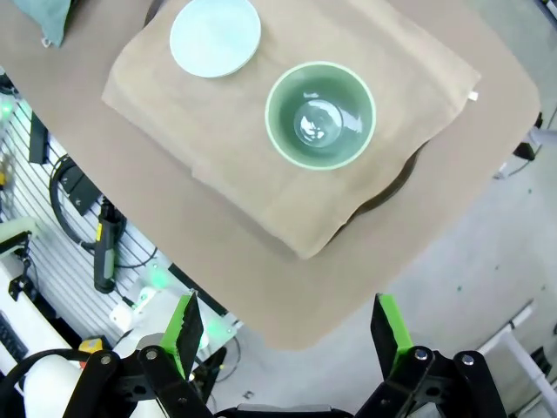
A straight line from the green cup located at <320, 114> to pixel <157, 324> would be 459 mm long.
Pixel <316, 142> lies at a distance from pixel <421, 198> of about 166 mm.
From the lens, the green cup located at <320, 114> is about 362 mm away.
